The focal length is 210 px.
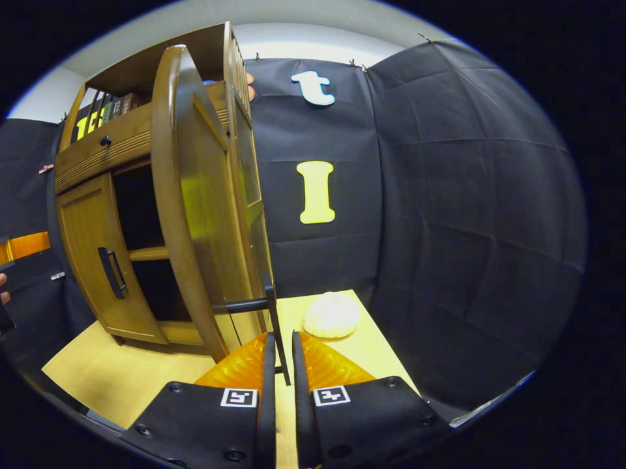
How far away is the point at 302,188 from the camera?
89.5 cm

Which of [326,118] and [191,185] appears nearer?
[191,185]

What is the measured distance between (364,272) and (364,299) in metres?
0.20

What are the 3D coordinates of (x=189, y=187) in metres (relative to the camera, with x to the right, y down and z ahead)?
(-0.067, -0.030, 0.097)

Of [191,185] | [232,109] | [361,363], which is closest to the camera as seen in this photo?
[191,185]

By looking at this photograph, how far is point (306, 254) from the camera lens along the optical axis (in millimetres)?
950

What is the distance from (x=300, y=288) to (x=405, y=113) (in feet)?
3.56

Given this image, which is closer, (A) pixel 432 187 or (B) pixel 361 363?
(B) pixel 361 363

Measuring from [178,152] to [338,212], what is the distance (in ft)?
2.98

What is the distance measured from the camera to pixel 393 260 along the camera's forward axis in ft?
3.20

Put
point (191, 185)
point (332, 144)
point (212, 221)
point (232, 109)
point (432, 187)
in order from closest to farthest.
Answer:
point (191, 185) < point (212, 221) < point (232, 109) < point (432, 187) < point (332, 144)

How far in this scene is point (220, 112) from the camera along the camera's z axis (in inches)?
11.36

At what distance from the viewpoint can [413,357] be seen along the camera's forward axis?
74.7cm

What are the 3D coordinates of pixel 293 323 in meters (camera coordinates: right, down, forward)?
(-0.049, 0.302, 0.572)

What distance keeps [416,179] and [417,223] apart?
0.21m

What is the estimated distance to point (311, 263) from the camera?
965 mm

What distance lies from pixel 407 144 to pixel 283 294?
98.7cm

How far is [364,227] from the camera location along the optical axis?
3.326 ft

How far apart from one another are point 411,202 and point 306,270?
59.5cm

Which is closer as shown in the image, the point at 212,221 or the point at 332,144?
the point at 212,221

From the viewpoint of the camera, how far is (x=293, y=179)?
2.874 feet

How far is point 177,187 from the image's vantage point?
3.20 inches

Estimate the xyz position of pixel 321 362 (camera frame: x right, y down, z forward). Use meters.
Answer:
(0.008, 0.074, 0.089)
